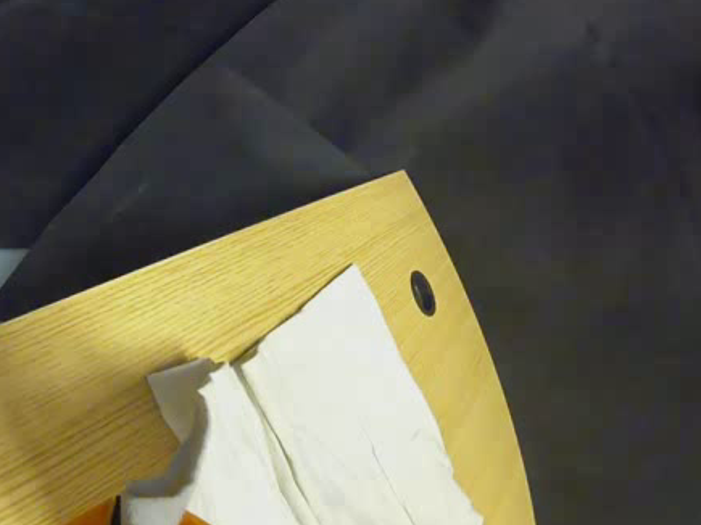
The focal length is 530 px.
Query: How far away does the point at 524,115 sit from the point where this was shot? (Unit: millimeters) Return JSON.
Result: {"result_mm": 592}
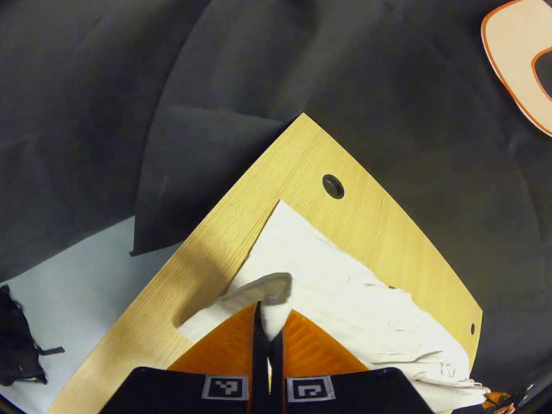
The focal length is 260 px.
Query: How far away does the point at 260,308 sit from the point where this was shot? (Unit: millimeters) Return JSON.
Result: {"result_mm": 127}
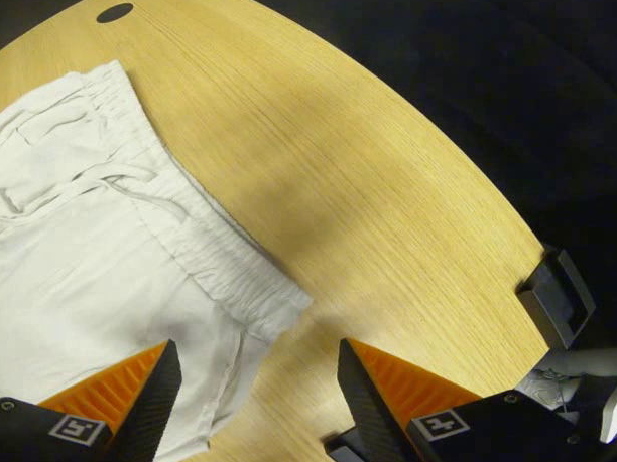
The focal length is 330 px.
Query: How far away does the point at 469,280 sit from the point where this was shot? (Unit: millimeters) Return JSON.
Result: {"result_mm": 216}
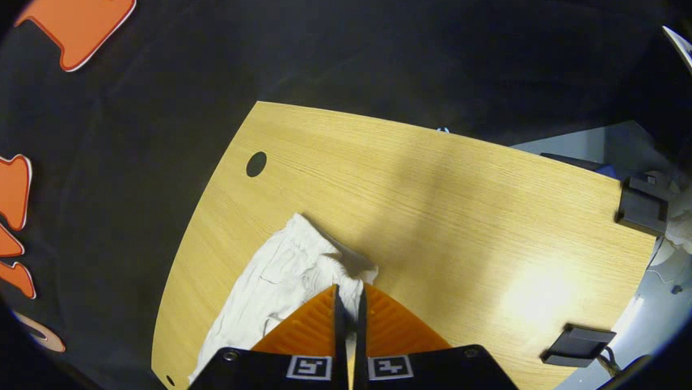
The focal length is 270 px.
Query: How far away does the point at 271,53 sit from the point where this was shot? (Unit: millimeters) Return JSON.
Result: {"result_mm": 499}
